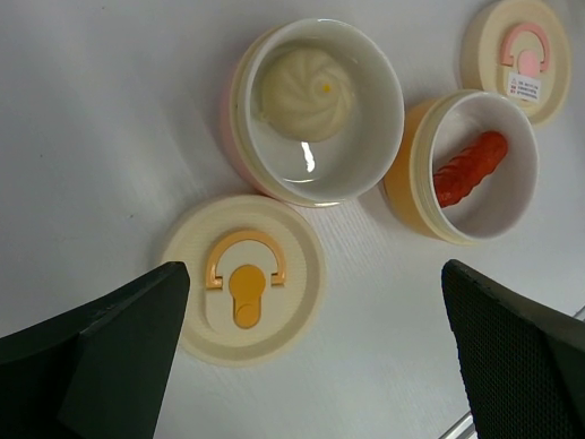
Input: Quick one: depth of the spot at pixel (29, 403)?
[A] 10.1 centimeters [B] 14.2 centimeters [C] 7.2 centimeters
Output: C
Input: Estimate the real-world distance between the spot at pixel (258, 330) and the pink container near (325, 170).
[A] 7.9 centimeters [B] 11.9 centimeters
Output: B
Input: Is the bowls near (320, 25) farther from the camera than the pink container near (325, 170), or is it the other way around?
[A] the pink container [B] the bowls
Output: A
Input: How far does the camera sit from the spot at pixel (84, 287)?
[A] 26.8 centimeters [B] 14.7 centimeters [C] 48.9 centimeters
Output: A
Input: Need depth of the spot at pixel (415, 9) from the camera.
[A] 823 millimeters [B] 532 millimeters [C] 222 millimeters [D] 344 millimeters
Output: D
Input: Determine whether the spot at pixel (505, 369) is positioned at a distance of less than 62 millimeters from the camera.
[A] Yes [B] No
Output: B
